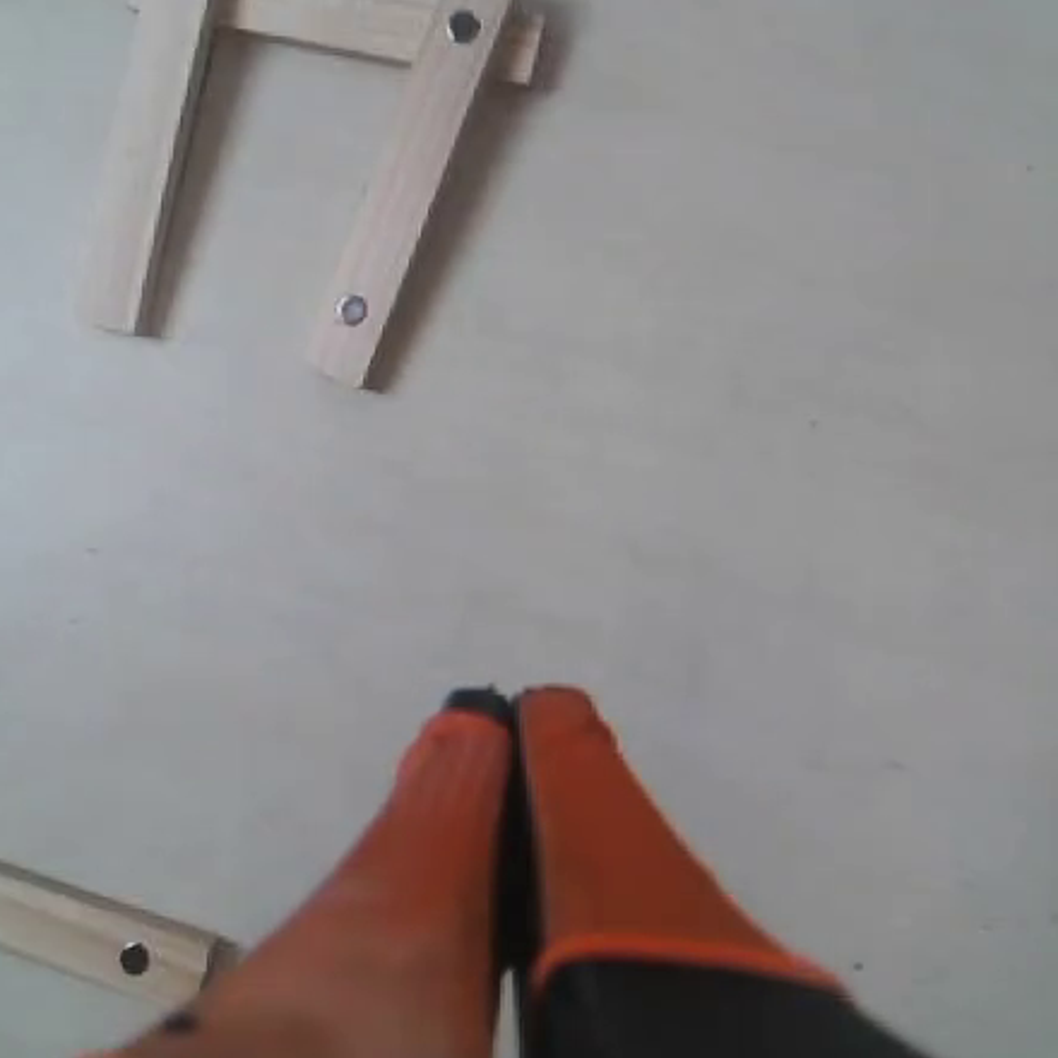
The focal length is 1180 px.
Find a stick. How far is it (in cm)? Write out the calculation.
Pixel: (10, 902)
Opposite edges: (5, 950), (32, 870)
Size in pixels = √((32 − 5)² + (950 − 870)²) = 84 px
True size ≈ 2.0 cm
Distance = focal length × true size ÷ size in pixels = 1180 × 2.0 ÷ 84 = 28.1 cm
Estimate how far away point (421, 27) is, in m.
0.296
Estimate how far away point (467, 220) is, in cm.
29.7
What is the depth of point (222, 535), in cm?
29.9
